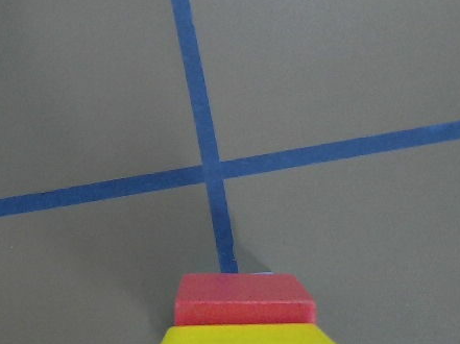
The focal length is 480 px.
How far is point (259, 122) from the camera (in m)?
0.270
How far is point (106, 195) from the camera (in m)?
0.271
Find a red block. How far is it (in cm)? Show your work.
Location: (211, 298)
Edge pixels: (177, 300), (311, 297)
Span in the image = sqrt((311 - 177)**2 + (300 - 297)**2) = 134 px
Actual span ~ 5.3 cm
Distance = focal length * actual span / span in the image = 480 * 5.3 / 134 = 19.0 cm
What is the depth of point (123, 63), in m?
0.270
